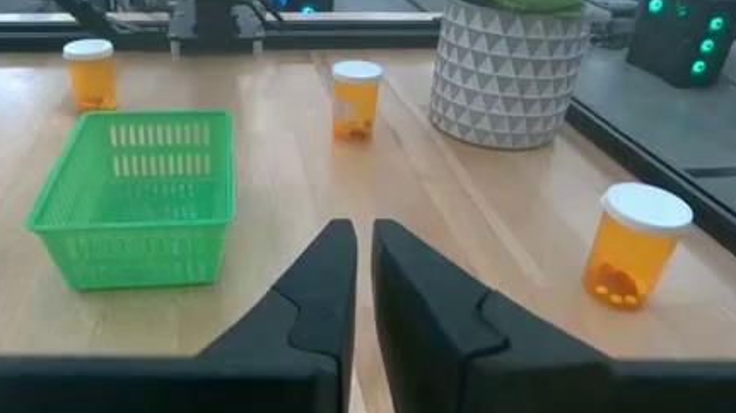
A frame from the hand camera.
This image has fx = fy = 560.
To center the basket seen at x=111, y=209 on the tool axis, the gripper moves 0.15 metres to the left and 0.12 metres down.
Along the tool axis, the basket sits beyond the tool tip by 0.28 metres.
